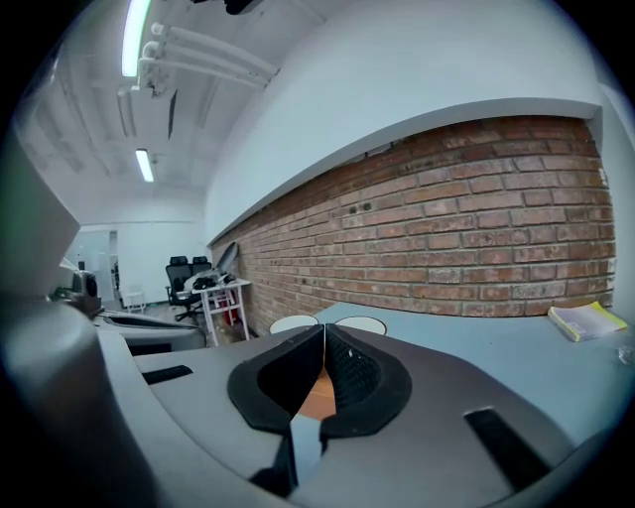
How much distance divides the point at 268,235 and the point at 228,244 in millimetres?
1368

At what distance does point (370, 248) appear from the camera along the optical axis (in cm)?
61.3

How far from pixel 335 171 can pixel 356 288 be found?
582mm

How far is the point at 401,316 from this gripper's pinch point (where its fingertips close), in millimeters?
525

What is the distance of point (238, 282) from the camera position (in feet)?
4.940

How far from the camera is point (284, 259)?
1054 millimetres

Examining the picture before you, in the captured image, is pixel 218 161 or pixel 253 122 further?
pixel 218 161

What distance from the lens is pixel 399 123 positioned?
1.199ft

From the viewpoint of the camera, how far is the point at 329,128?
0.540m

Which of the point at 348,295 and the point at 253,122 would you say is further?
the point at 253,122

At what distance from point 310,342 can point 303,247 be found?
827 mm

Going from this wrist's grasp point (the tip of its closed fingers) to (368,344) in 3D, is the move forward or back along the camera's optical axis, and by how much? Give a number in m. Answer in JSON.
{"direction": "back", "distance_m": 0.033}

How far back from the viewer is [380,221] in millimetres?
576

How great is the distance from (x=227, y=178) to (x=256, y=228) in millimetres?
1019

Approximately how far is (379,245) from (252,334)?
6.451ft

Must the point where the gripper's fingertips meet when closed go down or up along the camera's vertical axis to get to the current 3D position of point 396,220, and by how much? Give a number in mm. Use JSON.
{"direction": "up", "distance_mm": 175}

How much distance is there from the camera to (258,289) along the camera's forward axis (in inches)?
55.42

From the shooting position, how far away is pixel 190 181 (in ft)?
9.407

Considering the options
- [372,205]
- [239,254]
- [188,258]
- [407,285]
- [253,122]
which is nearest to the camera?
[407,285]

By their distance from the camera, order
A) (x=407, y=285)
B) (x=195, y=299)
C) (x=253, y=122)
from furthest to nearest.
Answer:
(x=195, y=299) → (x=253, y=122) → (x=407, y=285)

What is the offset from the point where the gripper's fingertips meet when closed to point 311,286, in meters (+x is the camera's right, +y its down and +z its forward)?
(-0.065, 0.147, 0.772)

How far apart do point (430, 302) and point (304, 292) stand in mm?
690

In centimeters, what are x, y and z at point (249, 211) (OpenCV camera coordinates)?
(-64.6, -36.0, 121.6)

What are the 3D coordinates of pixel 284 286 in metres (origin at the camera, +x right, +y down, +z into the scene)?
(-0.287, 0.248, 1.076)

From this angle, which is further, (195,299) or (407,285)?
(195,299)

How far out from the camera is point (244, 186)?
119.9cm

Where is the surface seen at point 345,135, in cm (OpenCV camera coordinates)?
(8.8, -45.7, 49.4)
